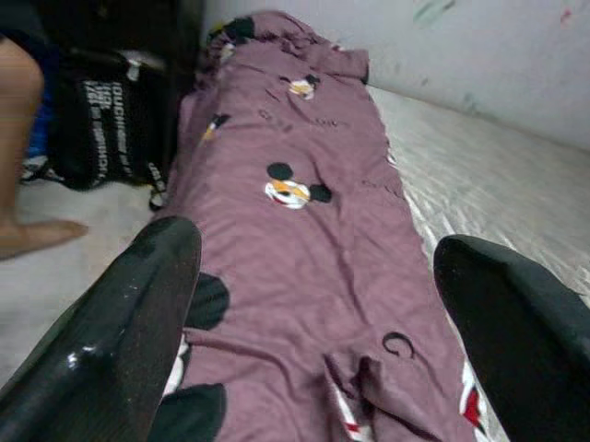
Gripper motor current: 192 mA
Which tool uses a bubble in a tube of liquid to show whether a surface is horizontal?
A spirit level
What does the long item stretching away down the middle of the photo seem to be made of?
It seems to be made of soft, wrinkled fabric.
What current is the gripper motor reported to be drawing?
The gripper motor is reported to be drawing 192 mA.
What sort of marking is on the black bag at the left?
White printed lettering
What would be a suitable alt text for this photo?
A long mauve cloth with cartoon mouse prints lies between two dark gripper fingers, with a person's hand and a black bag at the left.
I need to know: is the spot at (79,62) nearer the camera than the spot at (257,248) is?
no
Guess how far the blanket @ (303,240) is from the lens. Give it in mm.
615mm
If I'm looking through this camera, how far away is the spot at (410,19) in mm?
1235mm
